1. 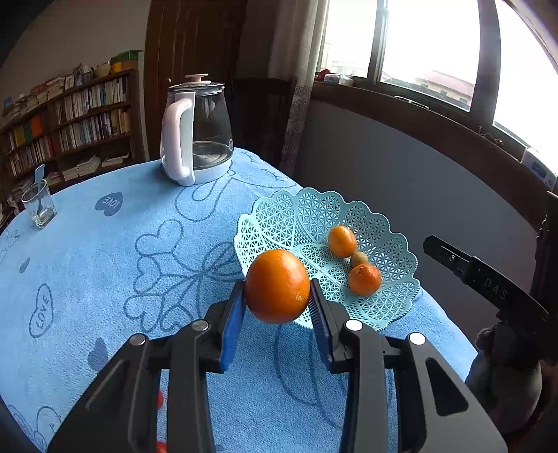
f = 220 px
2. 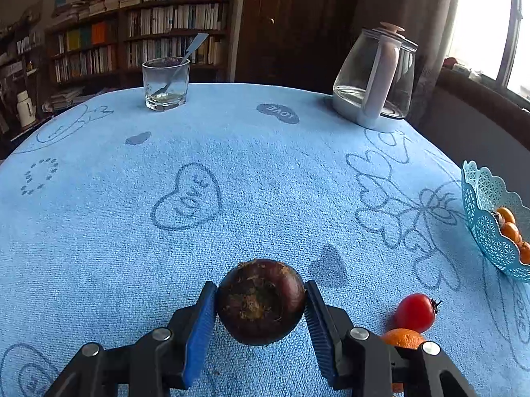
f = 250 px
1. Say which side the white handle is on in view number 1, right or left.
left
